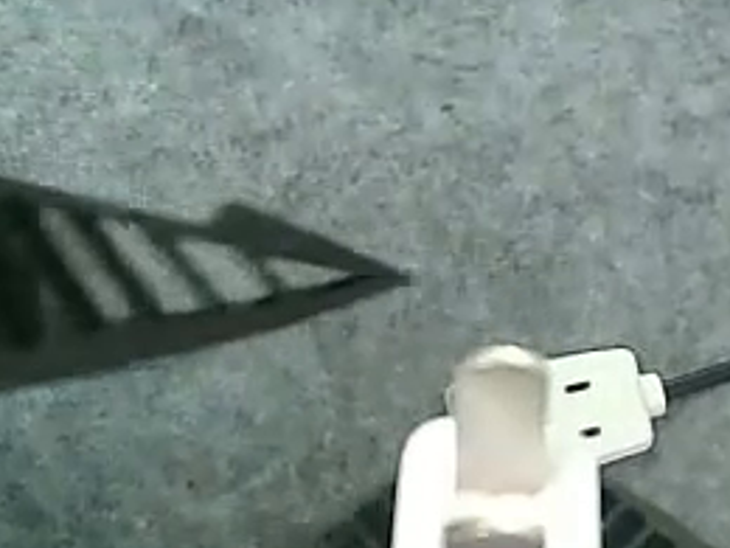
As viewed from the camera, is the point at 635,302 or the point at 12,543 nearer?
the point at 12,543

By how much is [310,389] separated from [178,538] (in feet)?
0.157

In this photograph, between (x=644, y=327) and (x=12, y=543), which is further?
(x=644, y=327)

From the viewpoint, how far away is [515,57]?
35.8cm

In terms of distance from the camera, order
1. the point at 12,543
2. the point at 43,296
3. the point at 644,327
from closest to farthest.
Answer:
the point at 43,296 → the point at 12,543 → the point at 644,327

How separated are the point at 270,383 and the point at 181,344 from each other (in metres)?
0.241

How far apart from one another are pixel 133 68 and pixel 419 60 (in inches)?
2.94

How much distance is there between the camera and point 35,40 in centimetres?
34.9

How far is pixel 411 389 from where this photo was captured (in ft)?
1.107

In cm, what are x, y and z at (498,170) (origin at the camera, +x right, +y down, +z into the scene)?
(3.6, -2.9, 35.1)

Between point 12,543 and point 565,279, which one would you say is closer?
point 12,543

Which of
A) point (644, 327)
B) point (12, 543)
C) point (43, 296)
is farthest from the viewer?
point (644, 327)

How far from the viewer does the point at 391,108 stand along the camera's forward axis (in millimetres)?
352

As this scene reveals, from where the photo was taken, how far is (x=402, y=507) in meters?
0.111

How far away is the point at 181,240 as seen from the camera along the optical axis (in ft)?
0.311

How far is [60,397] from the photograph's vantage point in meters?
0.330

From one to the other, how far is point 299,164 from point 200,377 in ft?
0.202

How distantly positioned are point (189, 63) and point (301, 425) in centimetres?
10.1

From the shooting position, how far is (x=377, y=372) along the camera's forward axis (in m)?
0.338

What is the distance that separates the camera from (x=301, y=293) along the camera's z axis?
0.315ft

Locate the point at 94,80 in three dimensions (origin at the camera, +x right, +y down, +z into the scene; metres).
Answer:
(-0.068, -0.050, 0.348)

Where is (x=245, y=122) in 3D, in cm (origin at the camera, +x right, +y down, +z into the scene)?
(-3.1, -4.0, 34.9)

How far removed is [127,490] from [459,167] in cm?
11.9
